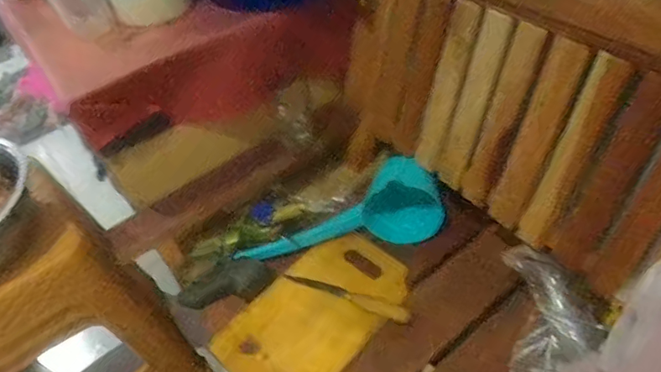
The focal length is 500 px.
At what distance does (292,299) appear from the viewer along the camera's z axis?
0.772 metres

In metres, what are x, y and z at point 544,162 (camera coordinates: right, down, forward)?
(0.281, -0.031, 0.648)

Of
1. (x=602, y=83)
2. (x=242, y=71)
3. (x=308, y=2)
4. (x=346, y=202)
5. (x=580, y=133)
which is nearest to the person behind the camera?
(x=602, y=83)

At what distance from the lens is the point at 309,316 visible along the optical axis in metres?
0.751

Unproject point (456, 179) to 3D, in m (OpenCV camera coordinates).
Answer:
(0.194, -0.010, 0.762)

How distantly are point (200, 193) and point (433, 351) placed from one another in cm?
43.6

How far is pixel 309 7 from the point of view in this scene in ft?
2.456

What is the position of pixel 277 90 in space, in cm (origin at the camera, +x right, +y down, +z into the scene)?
(-9.1, -16.3, 84.3)

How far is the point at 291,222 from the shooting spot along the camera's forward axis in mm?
839

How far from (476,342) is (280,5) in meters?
0.576

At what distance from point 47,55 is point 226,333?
604 millimetres

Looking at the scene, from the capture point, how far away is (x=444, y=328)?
0.703 m

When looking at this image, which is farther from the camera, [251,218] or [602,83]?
[251,218]

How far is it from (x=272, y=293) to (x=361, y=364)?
0.587 feet

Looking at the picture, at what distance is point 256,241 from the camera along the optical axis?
2.690 ft

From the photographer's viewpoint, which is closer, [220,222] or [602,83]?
[602,83]

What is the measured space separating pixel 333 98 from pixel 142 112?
308 millimetres

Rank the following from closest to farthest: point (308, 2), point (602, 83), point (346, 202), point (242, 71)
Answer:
point (602, 83), point (308, 2), point (242, 71), point (346, 202)

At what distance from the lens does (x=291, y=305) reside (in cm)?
76.7

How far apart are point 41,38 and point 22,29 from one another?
32 millimetres

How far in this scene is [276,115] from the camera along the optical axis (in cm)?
85.5

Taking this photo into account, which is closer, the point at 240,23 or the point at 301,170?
the point at 240,23

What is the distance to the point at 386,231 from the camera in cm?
80.8
